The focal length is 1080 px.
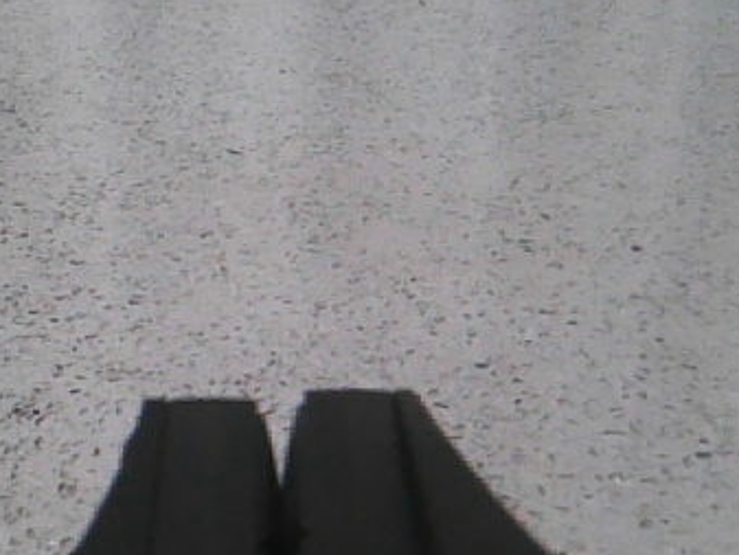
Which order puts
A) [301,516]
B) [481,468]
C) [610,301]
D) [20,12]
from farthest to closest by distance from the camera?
[20,12], [610,301], [481,468], [301,516]

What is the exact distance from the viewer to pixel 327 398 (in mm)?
111

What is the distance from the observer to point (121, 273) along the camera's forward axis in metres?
0.29

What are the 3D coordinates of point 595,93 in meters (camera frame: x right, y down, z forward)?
(0.082, -0.067, 0.401)

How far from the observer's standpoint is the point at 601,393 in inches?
10.07

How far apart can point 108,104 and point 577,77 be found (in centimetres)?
17.5

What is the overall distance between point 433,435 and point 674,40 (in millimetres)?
384

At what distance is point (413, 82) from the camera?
40.5 cm

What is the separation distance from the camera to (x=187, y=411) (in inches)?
4.18

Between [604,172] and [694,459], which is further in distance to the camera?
[604,172]

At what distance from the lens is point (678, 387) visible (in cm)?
26.0

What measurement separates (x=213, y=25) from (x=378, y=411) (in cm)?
36.8

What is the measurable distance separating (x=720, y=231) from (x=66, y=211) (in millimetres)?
188

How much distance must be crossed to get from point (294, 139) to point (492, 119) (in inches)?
2.79

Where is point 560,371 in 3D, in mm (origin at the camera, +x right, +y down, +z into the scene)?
(44, 22, 261)

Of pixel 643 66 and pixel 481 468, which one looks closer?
pixel 481 468

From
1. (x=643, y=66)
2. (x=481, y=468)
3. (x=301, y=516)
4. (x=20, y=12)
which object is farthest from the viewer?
(x=20, y=12)

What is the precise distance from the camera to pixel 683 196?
13.27 inches

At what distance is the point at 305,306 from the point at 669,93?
19.3 centimetres

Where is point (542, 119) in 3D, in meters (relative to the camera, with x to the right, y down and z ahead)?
(0.060, -0.055, 0.381)

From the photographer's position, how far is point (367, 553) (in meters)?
0.09

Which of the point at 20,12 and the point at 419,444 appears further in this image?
the point at 20,12

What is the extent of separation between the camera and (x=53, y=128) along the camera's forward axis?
35.7 cm
